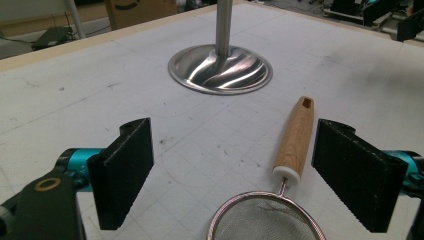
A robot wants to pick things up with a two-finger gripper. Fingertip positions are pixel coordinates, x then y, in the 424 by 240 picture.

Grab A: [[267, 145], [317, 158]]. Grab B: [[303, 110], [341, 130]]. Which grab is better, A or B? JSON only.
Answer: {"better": "A", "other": "finger_hits_object"}

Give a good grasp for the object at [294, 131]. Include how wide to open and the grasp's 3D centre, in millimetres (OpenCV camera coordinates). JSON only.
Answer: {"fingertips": [[273, 128], [320, 145]], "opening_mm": 45, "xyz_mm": [81, 16, 206]}

